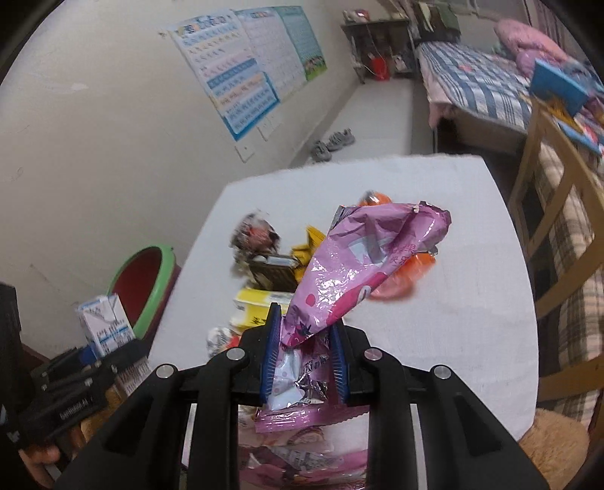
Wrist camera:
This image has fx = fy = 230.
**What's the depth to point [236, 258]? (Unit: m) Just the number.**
0.350

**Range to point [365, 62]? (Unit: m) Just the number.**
1.745

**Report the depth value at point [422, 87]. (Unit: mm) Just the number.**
1514

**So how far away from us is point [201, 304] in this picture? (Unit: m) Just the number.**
0.328

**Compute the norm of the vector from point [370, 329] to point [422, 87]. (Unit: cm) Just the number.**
232.0

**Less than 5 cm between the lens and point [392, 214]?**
no

